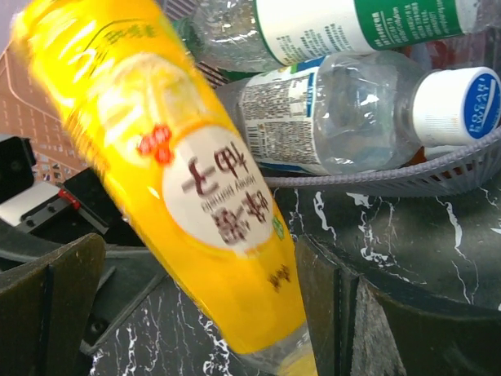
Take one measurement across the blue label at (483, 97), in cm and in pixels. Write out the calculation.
Actual size ≈ 2.4 cm
Opposite edges: (483, 74), (483, 136)
Size in pixels = 136 - 74 = 62 px
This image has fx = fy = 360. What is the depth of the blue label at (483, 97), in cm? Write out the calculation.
Depth = focal length × actual size / size in pixels = 360 × 2.4 / 62 = 13.9 cm
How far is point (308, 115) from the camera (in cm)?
17.8
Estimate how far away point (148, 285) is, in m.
0.194
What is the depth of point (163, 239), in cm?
14.9
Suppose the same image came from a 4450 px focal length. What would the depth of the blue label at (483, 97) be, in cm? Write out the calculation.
Depth = focal length × actual size / size in pixels = 4450 × 2.4 / 62 = 172.3 cm
